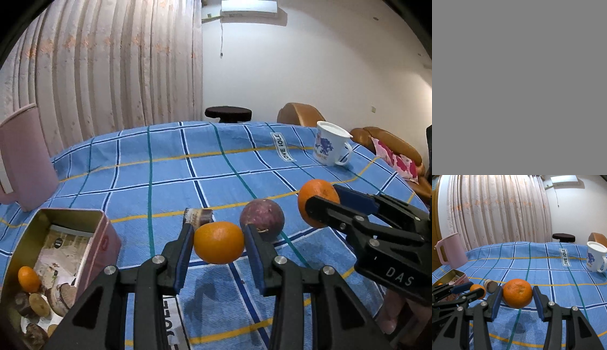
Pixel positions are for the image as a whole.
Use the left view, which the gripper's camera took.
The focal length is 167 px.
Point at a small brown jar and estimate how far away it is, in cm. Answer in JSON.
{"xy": [198, 216], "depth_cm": 17.3}
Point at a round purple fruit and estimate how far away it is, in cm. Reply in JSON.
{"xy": [262, 220], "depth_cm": 15.9}
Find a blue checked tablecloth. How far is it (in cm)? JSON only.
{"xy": [168, 172], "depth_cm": 29.8}
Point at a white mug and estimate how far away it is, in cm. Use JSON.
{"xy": [330, 145], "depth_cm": 32.7}
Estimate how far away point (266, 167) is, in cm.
32.8
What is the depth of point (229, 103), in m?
2.32
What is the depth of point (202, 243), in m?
0.11
